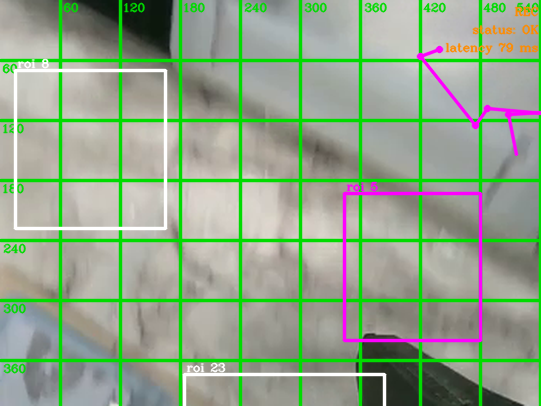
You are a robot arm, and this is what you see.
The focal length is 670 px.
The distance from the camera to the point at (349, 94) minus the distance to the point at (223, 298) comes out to -3.5 centimeters.
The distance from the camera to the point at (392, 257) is 21.9 centimeters.
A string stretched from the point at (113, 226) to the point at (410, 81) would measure 11.7 centimeters.
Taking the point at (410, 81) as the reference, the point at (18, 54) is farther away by 8.0 centimeters.
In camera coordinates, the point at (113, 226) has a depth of 24.1 centimeters.
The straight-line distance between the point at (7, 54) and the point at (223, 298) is 13.5 centimeters.
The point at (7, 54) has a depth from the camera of 26.7 centimeters.
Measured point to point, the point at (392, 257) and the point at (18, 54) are 16.6 centimeters apart.
